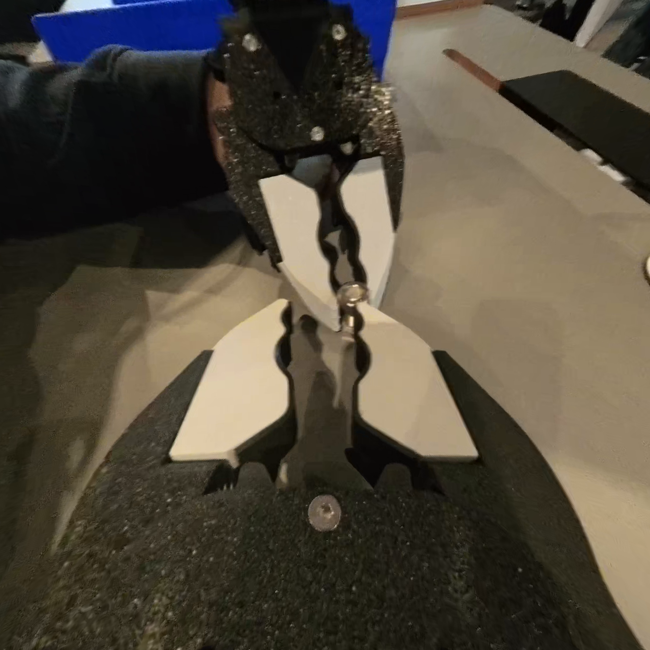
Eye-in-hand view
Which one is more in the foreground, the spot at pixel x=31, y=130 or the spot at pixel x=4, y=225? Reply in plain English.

Comparing the spot at pixel x=31, y=130 and the spot at pixel x=4, y=225, the smaller distance from the camera belongs to the spot at pixel x=31, y=130.

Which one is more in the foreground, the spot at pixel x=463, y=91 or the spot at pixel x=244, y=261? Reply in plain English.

Comparing the spot at pixel x=463, y=91 and the spot at pixel x=244, y=261, the smaller distance from the camera belongs to the spot at pixel x=244, y=261.

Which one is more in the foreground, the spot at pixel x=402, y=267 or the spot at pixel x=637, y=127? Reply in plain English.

Comparing the spot at pixel x=402, y=267 and the spot at pixel x=637, y=127, the smaller distance from the camera belongs to the spot at pixel x=402, y=267.

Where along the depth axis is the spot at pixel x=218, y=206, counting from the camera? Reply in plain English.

From where the picture was taken, the spot at pixel x=218, y=206 is about 0.244 metres away.

